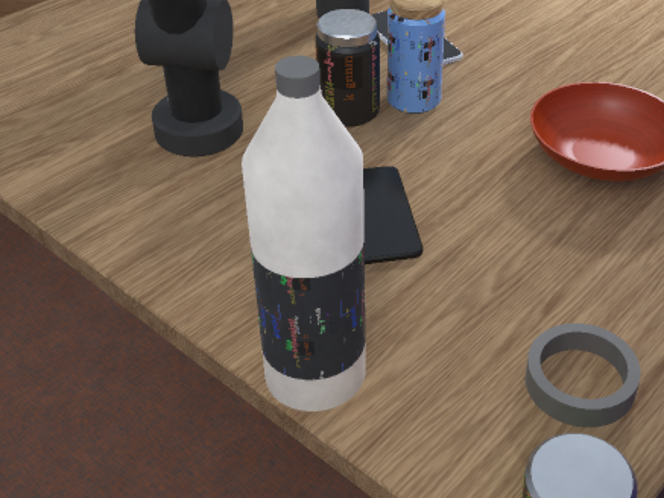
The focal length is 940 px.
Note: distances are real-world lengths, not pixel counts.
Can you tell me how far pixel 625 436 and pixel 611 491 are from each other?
89mm

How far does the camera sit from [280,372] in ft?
2.614

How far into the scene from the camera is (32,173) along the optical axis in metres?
1.077

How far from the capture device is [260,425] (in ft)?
5.979

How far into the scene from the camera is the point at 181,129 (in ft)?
3.518

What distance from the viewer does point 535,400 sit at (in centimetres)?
80.8

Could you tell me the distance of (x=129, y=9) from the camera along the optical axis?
1.361 m

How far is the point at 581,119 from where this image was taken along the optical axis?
3.640 feet

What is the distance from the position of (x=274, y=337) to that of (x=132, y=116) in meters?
0.490

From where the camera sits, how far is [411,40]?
1.072 m

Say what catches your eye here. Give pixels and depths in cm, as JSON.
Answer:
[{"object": "bottle", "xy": [307, 243], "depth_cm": 69.0}, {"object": "jar", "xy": [415, 49], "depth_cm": 107.9}]

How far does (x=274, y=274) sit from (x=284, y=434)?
1.134 metres

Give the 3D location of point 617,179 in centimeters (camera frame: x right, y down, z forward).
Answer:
(30.9, -7.4, 99.6)

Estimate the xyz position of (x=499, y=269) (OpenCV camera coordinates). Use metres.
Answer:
(0.167, 0.021, 0.936)

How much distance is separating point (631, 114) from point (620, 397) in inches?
17.48
